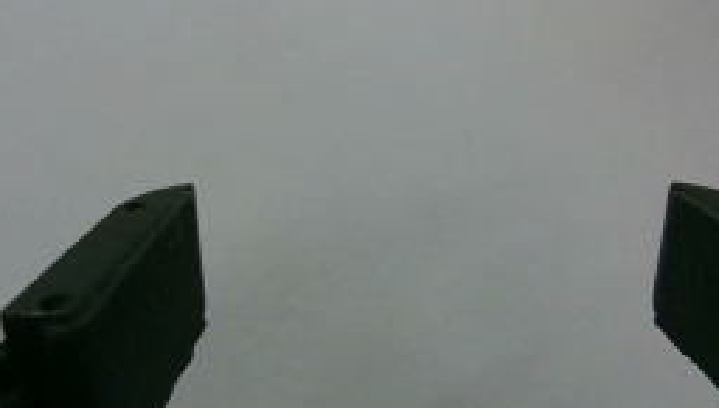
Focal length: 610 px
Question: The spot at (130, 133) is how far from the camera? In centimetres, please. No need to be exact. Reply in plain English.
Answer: From the viewpoint of this photo, the spot at (130, 133) is 22 centimetres away.

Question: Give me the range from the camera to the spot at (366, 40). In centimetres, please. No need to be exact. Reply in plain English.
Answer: The spot at (366, 40) sits 25 centimetres from the camera.

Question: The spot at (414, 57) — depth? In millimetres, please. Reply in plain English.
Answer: The depth of the spot at (414, 57) is 237 millimetres.

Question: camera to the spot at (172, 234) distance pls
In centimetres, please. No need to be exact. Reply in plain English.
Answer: The spot at (172, 234) is at a depth of 9 centimetres.

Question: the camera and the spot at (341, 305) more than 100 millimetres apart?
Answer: Yes

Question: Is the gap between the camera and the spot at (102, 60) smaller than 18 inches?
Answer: Yes

